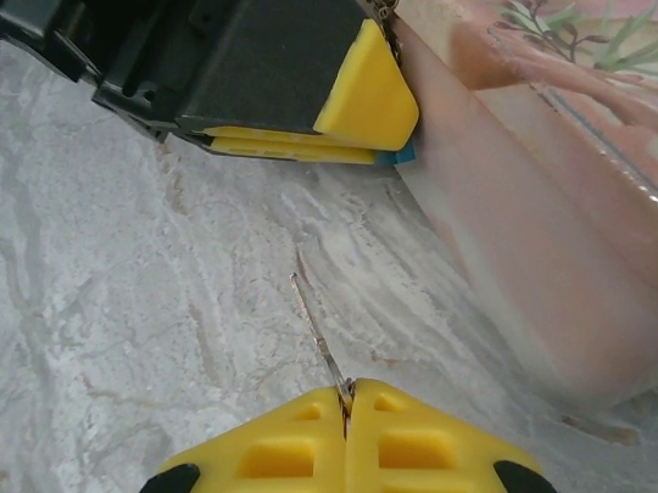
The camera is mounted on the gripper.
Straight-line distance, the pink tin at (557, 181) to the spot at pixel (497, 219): 35 mm.
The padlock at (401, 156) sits 158 mm from the camera.
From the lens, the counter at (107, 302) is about 252 mm away.
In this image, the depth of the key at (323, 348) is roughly 203 mm.
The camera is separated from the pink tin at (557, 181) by 102 mm.
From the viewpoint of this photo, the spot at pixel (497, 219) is 136 mm away.
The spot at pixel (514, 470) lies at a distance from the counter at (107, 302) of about 237 mm.
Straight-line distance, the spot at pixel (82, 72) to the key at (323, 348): 134 mm.
